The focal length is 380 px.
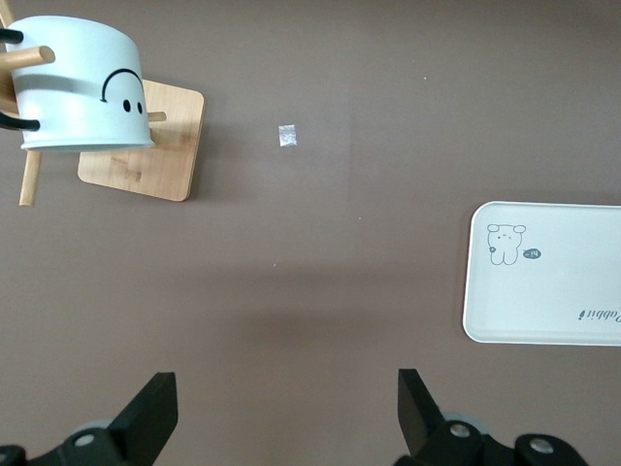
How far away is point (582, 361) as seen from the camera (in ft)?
1.96

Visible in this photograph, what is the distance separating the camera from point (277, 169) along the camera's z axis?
55.6 cm

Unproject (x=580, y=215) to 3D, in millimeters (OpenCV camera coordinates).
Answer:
(408, -34, 568)

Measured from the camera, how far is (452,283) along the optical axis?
580 mm

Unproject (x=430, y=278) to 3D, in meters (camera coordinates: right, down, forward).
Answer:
(0.180, 0.063, 0.579)

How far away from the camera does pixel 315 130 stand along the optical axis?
0.55 m

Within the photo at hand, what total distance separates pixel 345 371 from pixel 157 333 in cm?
30.0

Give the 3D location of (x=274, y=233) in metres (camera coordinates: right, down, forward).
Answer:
(-0.059, -0.006, 0.567)

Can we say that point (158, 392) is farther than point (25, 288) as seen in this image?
No

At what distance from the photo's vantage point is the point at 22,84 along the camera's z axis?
264mm

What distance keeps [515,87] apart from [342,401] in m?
0.55

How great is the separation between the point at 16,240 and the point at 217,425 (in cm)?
42.2

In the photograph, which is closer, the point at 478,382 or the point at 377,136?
the point at 377,136

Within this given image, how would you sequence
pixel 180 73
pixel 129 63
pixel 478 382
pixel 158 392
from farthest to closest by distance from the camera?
pixel 478 382, pixel 180 73, pixel 129 63, pixel 158 392

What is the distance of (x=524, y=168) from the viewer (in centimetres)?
56.2

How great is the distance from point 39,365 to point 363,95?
0.65 m

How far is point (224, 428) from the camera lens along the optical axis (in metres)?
0.60

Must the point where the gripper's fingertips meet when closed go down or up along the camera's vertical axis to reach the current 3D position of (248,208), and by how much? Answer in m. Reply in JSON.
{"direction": "up", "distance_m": 0.106}

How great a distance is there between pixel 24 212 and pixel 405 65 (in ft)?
1.98

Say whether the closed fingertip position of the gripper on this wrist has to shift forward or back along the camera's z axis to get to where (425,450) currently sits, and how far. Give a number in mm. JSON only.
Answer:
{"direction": "back", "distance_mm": 68}

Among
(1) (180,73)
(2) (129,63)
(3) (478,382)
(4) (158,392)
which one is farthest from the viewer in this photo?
(3) (478,382)

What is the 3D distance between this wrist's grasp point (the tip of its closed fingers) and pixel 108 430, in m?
0.07

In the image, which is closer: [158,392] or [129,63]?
[158,392]

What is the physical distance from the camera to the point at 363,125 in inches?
21.70

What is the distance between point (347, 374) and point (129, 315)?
0.35 metres

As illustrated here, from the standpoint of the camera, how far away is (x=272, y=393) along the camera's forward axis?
0.60 metres

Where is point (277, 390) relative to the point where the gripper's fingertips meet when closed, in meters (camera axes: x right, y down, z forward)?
(-0.048, 0.181, 0.431)
